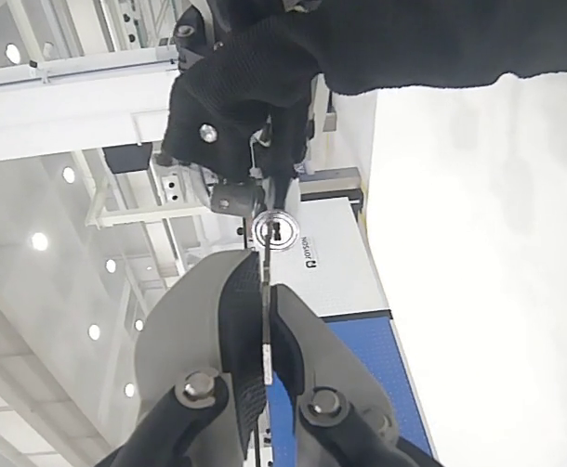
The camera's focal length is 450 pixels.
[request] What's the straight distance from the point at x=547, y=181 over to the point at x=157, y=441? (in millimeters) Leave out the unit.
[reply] 280
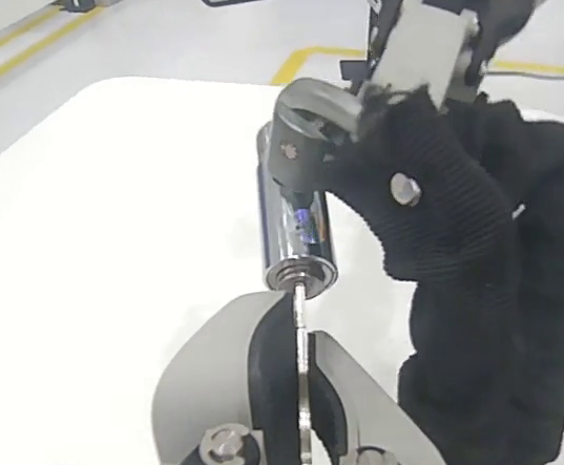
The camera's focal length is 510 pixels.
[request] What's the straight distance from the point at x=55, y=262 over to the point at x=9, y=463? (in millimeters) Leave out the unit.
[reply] 176
